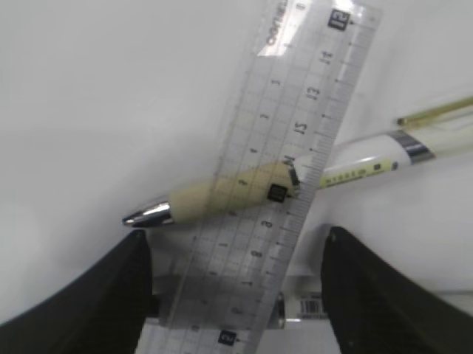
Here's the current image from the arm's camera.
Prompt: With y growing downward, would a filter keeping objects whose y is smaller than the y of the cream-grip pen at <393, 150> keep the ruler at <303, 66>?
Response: yes

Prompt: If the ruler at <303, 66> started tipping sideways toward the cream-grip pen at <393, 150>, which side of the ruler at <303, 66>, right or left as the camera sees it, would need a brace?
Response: right

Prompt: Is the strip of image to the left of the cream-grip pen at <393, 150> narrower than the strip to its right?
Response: no

